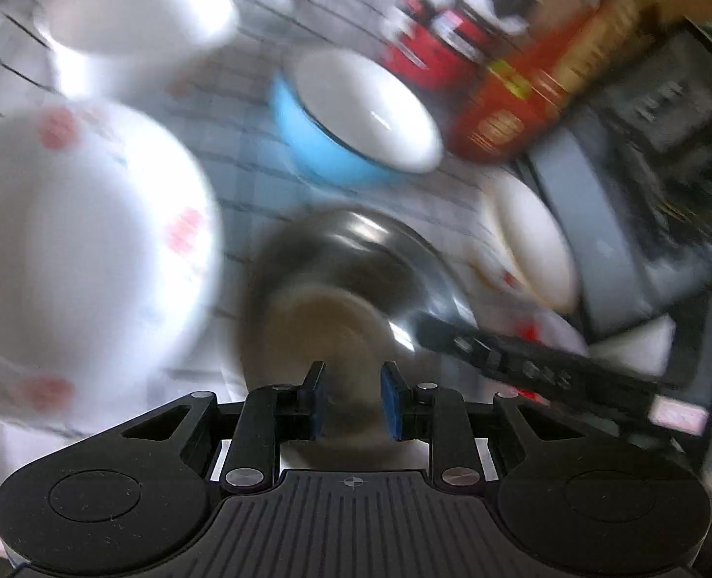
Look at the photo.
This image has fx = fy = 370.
Need depth of pixel [132, 108] from the camera. Give it in cm. Leave out the unit.

20.4

Check: pixel [422, 179] nearer than 81 cm to camera? (Y/N)

Y.

How far from the camera would you say pixel [197, 19] is (cm)? Leave out the unit.

21.1

